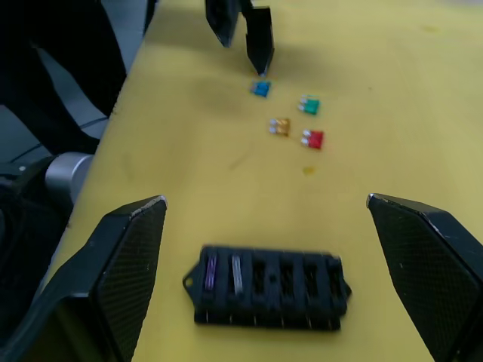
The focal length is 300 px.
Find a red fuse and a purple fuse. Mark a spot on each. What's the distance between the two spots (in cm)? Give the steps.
Red fuse: pixel (312, 139), depth ≈ 27.3 cm
Purple fuse: pixel (212, 262), depth ≈ 18.0 cm
Gap across the image ≈ 12.1 cm
Depth gap = 27.3 − 18.0 = 9.3 cm
Total distance = √(gap across the image² + depth gap²) = √(12.1² + 9.3²) = 15.3 cm
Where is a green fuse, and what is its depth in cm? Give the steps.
Position in the image: (309, 105)
Edges: (300, 101), (318, 107)
Apparent size = √((318 − 300)² + (107 − 101)²) = 19 px
Actual size ≈ 1.9 cm
Distance = focal length × actual size ÷ apparent size = 300 × 1.9 ÷ 19 = 30.0 cm
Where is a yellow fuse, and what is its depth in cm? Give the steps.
Position in the image: (279, 124)
Edges: (270, 127), (289, 127)
Apparent size = 289 − 270 = 19 px
Actual size ≈ 1.8 cm
Distance = focal length × actual size ÷ apparent size = 300 × 1.8 ÷ 19 = 28.4 cm
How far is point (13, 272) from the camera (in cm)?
27.7
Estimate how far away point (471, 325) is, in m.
0.060
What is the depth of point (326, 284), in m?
0.173
